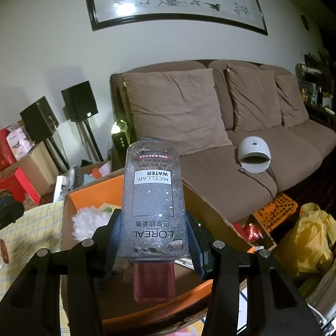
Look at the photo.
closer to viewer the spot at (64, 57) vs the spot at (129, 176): The spot at (129, 176).
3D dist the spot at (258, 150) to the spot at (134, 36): 40 inches.
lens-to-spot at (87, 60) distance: 30 inches.
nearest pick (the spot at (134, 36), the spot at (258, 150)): The spot at (258, 150).
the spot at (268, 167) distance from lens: 26 inches.
